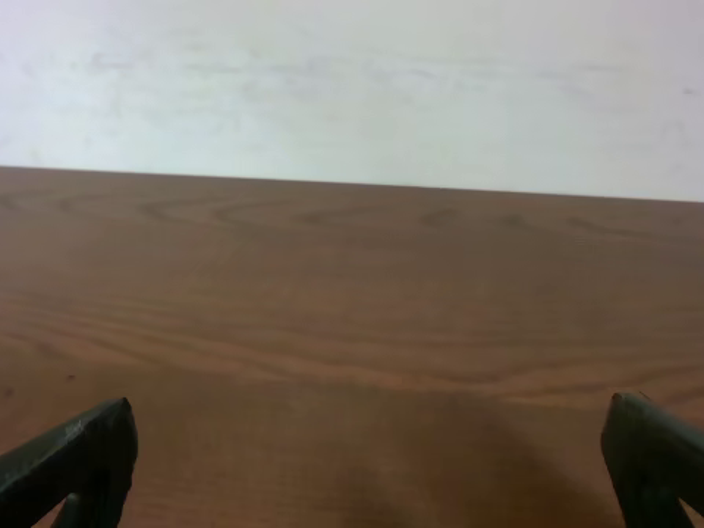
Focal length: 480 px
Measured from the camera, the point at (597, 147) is 560 mm away.
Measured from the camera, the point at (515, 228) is 522 mm away.
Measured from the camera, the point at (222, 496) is 265 mm away.
